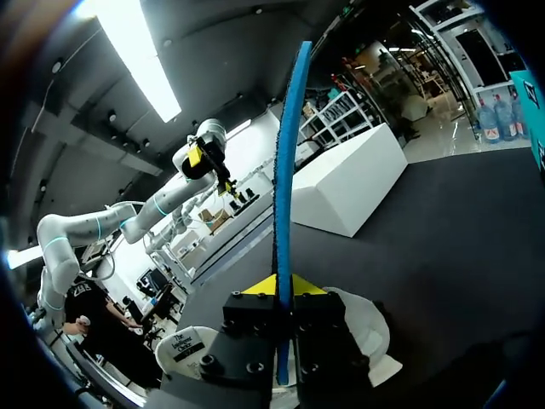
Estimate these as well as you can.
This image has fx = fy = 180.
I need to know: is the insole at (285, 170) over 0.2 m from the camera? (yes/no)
No

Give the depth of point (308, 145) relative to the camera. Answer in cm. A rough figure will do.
Estimated at 348 cm.

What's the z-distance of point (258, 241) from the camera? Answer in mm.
Somewhere near 807 mm.

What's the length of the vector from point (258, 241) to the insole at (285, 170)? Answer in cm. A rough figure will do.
Just about 76 cm.

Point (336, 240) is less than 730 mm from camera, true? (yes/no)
Yes

